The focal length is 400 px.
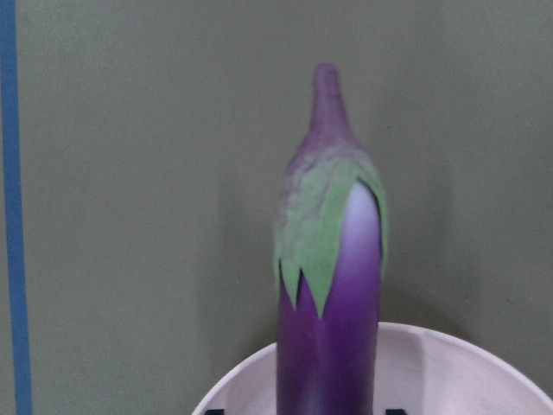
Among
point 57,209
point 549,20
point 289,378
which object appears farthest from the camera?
point 57,209

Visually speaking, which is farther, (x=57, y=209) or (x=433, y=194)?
(x=57, y=209)

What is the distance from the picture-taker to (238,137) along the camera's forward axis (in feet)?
0.70

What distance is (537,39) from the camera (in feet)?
0.63

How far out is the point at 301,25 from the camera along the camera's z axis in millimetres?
205

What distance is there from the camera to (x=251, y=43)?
20.9cm

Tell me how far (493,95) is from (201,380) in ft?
0.70

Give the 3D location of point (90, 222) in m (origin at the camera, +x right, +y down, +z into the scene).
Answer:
(-0.104, 0.008, 0.225)

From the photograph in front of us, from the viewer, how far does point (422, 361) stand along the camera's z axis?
19.3cm

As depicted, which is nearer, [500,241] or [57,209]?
[500,241]

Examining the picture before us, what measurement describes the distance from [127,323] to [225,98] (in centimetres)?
13.6

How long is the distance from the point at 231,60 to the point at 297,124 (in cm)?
4.8

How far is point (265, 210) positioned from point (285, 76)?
0.07 metres

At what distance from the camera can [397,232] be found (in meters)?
0.21

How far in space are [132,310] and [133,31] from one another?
0.502 ft

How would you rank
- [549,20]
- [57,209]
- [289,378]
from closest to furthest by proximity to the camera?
[289,378] → [549,20] → [57,209]

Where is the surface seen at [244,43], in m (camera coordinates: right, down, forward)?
(-0.016, -0.086, 0.209)

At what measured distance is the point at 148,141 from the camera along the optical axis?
218mm

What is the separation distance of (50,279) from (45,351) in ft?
0.14

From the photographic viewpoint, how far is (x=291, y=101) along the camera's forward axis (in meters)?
0.21

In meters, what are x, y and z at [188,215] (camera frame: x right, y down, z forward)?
(-0.048, 0.004, 0.218)

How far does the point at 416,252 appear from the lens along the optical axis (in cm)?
20.5

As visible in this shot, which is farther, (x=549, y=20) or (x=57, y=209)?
(x=57, y=209)
